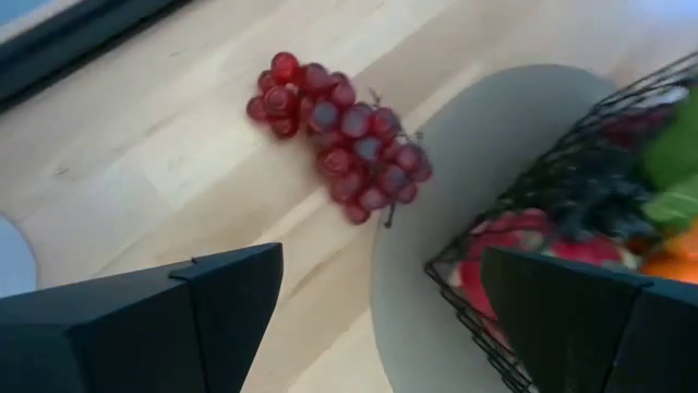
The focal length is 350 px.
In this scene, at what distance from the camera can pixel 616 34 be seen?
1.178 ft

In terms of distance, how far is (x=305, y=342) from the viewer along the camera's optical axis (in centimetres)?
25.6

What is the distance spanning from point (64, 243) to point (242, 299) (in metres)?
0.194

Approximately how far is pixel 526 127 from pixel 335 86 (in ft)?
0.640

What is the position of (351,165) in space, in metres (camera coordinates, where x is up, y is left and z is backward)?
(0.022, 0.000, -0.233)

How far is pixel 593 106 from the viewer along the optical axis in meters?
0.347

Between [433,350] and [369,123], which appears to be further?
[433,350]

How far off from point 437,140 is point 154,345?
269 millimetres

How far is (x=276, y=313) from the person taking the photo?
25.0 centimetres

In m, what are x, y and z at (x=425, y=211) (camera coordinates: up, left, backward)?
(-0.010, -0.060, -0.289)

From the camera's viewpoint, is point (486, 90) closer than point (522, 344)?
No

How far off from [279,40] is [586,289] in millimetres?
243

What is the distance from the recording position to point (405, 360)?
0.281 metres

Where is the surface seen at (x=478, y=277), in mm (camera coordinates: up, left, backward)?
(-52, -83, -232)

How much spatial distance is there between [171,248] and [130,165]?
2.29 inches

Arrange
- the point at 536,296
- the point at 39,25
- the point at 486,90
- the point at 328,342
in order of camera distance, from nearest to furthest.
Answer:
1. the point at 536,296
2. the point at 39,25
3. the point at 328,342
4. the point at 486,90

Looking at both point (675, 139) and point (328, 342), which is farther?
point (328, 342)

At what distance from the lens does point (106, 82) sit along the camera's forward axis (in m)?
0.216

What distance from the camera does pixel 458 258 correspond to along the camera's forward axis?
10.57 inches

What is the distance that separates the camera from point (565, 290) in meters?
0.074

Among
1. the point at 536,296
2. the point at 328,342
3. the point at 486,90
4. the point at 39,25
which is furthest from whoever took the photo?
the point at 486,90

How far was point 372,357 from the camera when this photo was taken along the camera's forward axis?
0.273 m

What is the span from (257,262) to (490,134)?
0.273 m
